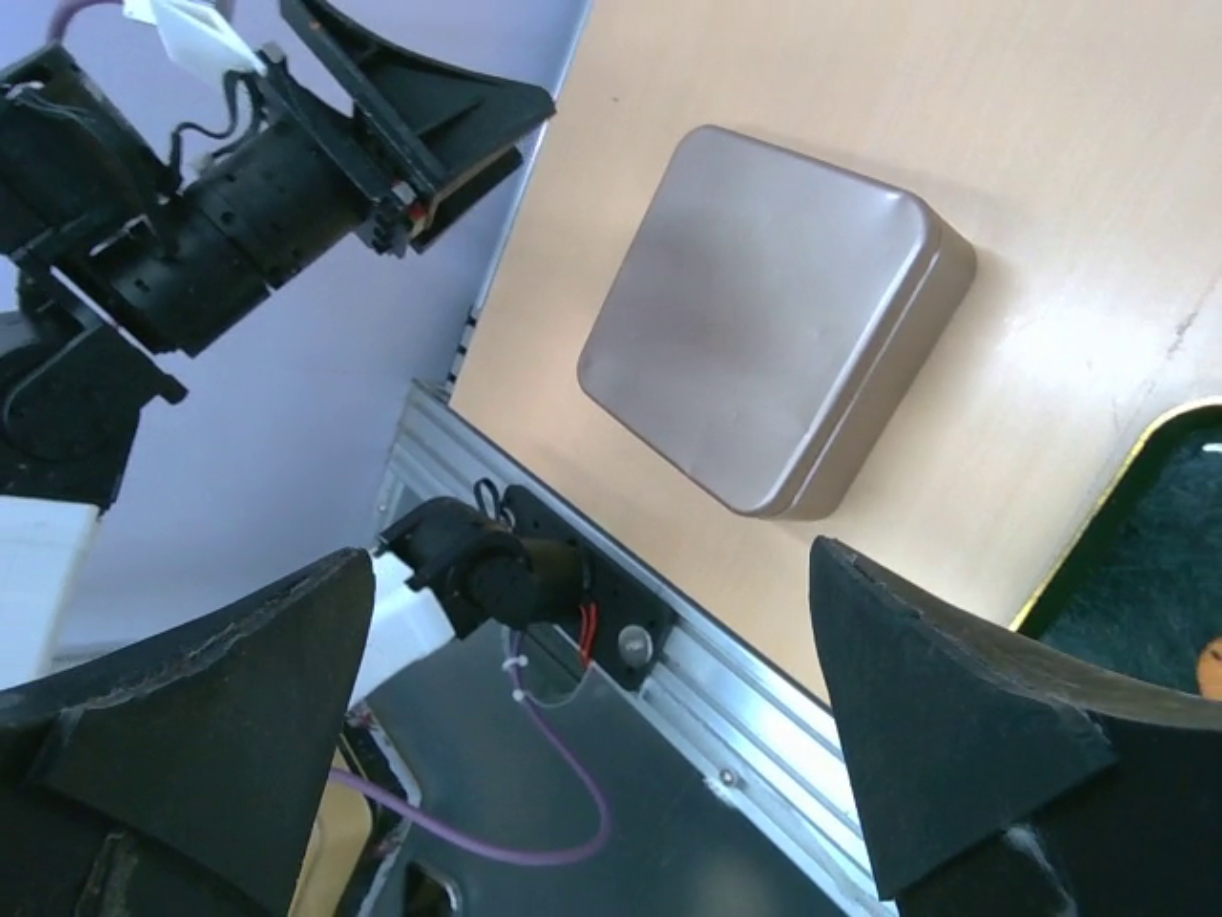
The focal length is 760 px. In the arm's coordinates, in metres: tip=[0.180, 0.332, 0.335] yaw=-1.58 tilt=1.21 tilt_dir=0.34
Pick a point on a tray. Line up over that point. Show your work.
Tray: at (1169, 547)
Going straight down, the gripper lands at: (1026, 591)
Error right in the picture ≈ 0.061 m
Error up in the picture ≈ 0.018 m
Picture right, in the arm's axes = (cos(yaw), sin(yaw)) = (cos(-1.58), sin(-1.58)) = (-0.009, -1.000)
Picture up, in the arm's axes = (-sin(yaw), cos(yaw)) = (1.000, -0.009)
Move = error right × picture right + error up × picture up = 0.061 × (-0.009, -1.000) + 0.018 × (1.000, -0.009) = (0.017, -0.061) m
Goal = tip + move = (0.180, 0.332) + (0.017, -0.061) = (0.197, 0.271) m
Length of the move = √(0.017² + (-0.061)²) = 0.063 m
Lined up before moving (within 0.02 m)? 0.063 ≥ 0.02, so no
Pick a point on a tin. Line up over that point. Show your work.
Tin: at (762, 344)
Going straight down, the gripper lands at: (1026, 591)
Error right in the picture ≈ -0.097 m
Error up in the picture ≈ 0.134 m
Picture right, in the arm's axes = (cos(yaw), sin(yaw)) = (cos(-1.58), sin(-1.58)) = (-0.009, -1.000)
Picture up, in the arm's axes = (-sin(yaw), cos(yaw)) = (1.000, -0.009)
Move = error right × picture right + error up × picture up = -0.097 × (-0.009, -1.000) + 0.134 × (1.000, -0.009) = (0.135, 0.096) m
Goal = tip + move = (0.180, 0.332) + (0.135, 0.096) = (0.315, 0.428) m
Length of the move = √(0.135² + 0.096²) = 0.166 m
Lined up before moving (within 0.02 m)? 0.166 ≥ 0.02, so no
